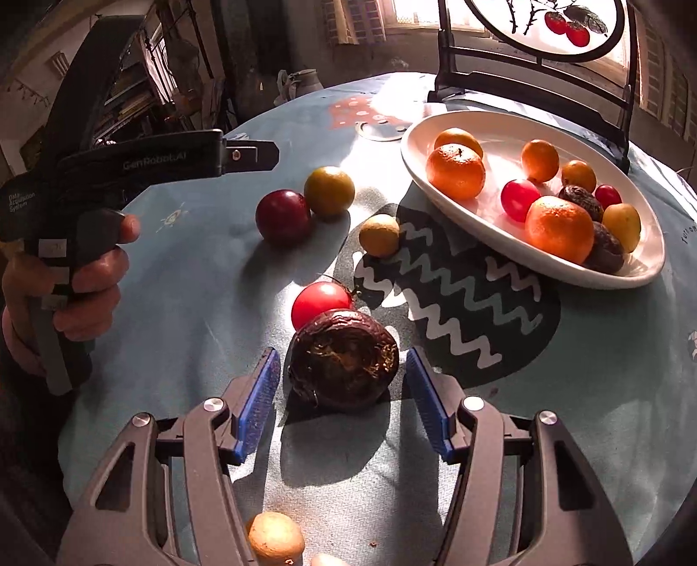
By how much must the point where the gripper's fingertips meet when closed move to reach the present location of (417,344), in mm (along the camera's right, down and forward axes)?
(35, -6, 0)

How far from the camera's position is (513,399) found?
101 mm

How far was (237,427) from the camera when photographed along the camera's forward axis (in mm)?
68

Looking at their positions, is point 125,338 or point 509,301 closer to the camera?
point 509,301

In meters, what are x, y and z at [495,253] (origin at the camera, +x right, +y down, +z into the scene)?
(0.094, -0.019, 0.149)

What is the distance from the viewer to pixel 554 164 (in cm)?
16.7

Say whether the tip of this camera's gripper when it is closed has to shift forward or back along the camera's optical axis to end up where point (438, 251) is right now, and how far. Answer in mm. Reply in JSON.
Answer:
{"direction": "forward", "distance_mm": 29}

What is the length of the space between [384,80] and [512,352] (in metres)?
0.643

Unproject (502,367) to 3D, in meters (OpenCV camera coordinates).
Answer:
(0.078, 0.041, 0.112)

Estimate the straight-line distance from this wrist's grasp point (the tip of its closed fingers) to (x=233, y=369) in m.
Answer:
0.064

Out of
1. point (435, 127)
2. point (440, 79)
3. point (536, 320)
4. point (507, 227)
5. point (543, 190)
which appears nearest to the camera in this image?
point (536, 320)

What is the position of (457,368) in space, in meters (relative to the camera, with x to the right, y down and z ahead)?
(0.054, 0.041, 0.118)

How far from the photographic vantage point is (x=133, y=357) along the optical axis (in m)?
0.148

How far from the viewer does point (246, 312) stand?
0.515 feet

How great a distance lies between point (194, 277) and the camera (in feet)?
0.611

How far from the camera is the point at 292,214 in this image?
0.560ft

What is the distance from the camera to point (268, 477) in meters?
0.096

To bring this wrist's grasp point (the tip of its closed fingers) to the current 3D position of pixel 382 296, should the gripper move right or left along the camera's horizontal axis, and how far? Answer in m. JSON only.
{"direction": "right", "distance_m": 0.020}

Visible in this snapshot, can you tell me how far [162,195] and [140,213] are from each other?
0.039 m

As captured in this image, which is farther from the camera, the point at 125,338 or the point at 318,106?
the point at 318,106

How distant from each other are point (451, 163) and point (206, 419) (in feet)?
0.617

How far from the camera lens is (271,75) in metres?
1.133

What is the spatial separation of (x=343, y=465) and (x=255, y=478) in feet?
0.140

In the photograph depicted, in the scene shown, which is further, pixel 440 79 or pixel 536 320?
pixel 440 79

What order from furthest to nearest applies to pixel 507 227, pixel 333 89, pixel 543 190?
1. pixel 333 89
2. pixel 543 190
3. pixel 507 227

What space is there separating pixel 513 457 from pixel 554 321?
7.7 cm
